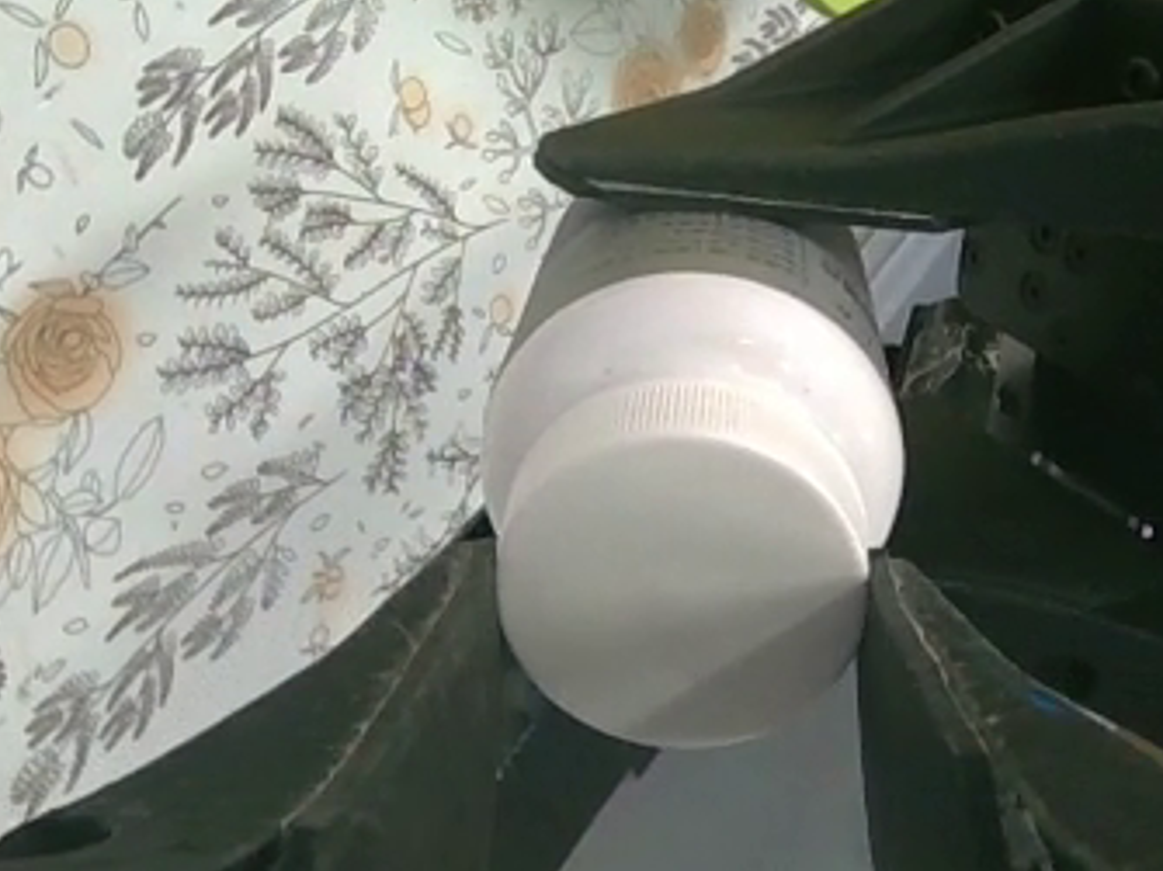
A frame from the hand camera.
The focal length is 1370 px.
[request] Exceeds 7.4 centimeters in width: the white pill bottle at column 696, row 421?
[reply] no
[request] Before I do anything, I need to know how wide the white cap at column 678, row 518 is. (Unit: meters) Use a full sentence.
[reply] The white cap at column 678, row 518 is roughly 0.037 meters across.
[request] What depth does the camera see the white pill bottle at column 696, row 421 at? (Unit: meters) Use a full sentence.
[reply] From where the picture was taken, the white pill bottle at column 696, row 421 is about 0.135 meters away.
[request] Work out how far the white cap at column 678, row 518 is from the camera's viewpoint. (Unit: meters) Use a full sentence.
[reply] The white cap at column 678, row 518 appears at a camera distance of 0.137 meters.
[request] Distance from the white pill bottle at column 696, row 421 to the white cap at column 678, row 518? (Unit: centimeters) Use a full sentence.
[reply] The segment joining the white cap at column 678, row 518 and the white pill bottle at column 696, row 421 has a length of 1.0 centimeters.
